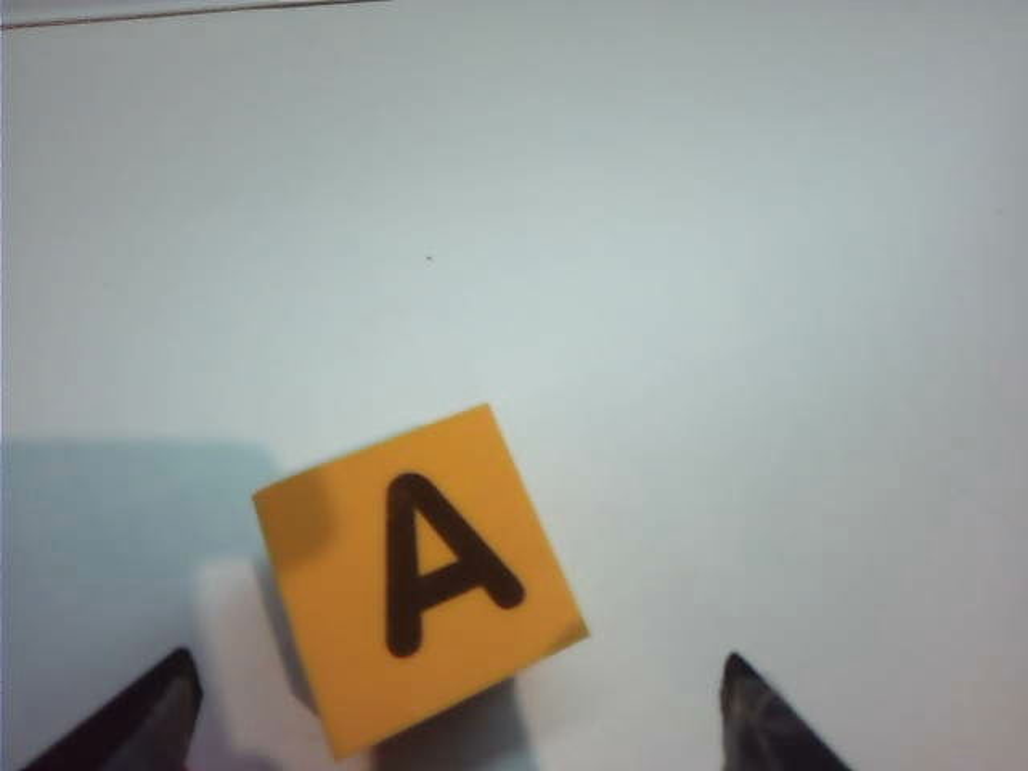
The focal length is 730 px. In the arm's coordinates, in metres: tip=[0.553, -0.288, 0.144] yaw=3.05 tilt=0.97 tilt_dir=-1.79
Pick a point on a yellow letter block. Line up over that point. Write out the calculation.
Yellow letter block: at (420, 577)
Going straight down, the gripper lands at: (434, 695)
Offset right in the picture ≈ -0.005 m
Offset up in the picture ≈ 0.020 m
Picture right, in the arm's axes = (cos(yaw), sin(yaw)) = (cos(3.05), sin(3.05)) = (-0.996, 0.091)
Picture up, in the arm's axes = (-sin(yaw), cos(yaw)) = (-0.091, -0.996)
Move = offset right * picture right + offset up * picture up = -0.005 * (-0.996, 0.091) + 0.020 * (-0.091, -0.996) = (0.003, -0.020) m
Goal = tip + move = (0.553, -0.288) + (0.003, -0.020) = (0.556, -0.308) m
Length of the move = sqrt(0.003^2 + (-0.020)^2) = 0.02022 m
Lined up already (within 0.02 m)? 0.02022 >= 0.02, so no
